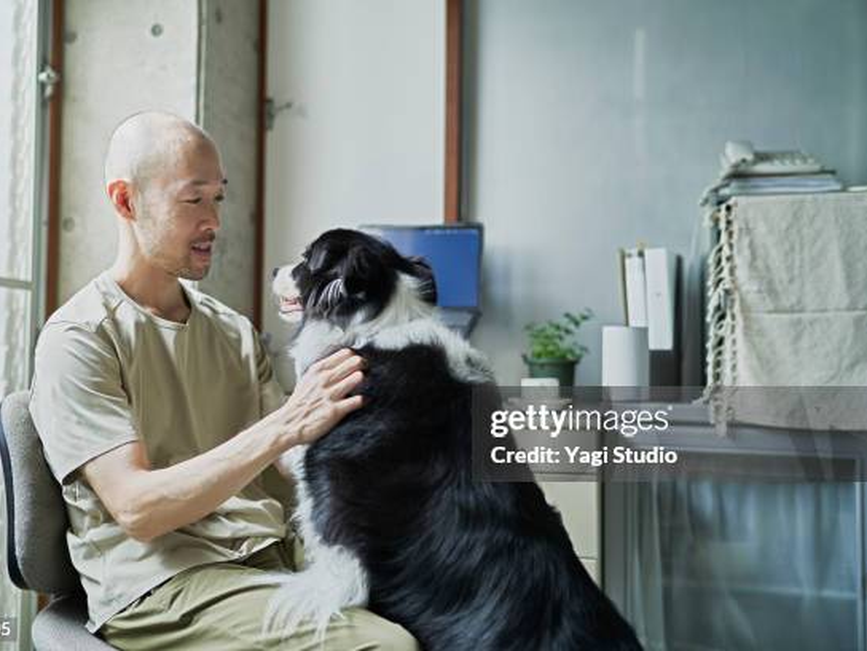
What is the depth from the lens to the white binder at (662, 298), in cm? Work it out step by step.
Edges: (659, 247), (663, 350)
Real size across the line of sight ≈ 28.1 cm
Apparent size = √((663 - 659)² + (350 - 247)²) = 103 px
Focal length ≈ 780 px
Depth = focal length × real size / apparent size = 780 × 28.1 / 103 = 212.8 cm
